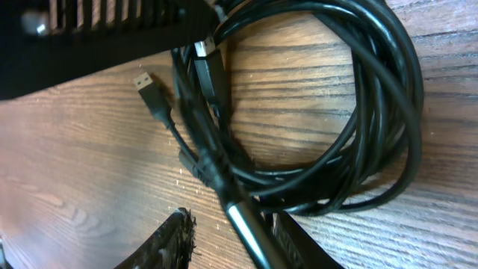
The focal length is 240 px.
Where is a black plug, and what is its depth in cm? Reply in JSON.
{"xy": [151, 90], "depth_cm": 17.6}
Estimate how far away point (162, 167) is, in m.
0.20
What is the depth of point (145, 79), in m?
0.18
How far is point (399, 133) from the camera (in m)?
0.10
